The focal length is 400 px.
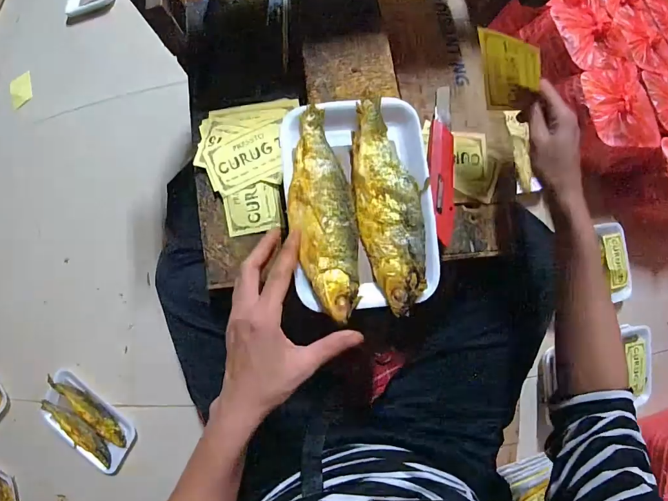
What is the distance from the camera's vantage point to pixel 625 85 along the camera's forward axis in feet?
1.60

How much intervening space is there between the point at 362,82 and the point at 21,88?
2.555 ft

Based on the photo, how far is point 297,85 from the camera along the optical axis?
1.371 feet

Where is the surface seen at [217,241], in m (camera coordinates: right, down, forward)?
(-0.120, -0.011, 0.402)

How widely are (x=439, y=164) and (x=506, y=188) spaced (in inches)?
4.35

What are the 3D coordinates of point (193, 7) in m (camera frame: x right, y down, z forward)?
(-0.162, -0.312, 0.408)

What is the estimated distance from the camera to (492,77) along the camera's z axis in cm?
34.5

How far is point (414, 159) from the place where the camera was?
1.157ft

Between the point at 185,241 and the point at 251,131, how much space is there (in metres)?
0.16

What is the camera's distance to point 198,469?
28.4 cm

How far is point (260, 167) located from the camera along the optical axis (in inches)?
15.96

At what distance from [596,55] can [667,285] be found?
0.52m

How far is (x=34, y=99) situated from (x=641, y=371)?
1.35 metres

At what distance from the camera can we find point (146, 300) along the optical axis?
1.990 ft

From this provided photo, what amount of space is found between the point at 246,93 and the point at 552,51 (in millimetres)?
528

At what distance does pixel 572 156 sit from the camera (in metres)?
0.32

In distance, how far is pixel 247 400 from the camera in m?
0.29

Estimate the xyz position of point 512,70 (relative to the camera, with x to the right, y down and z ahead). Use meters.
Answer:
(0.173, -0.176, 0.326)
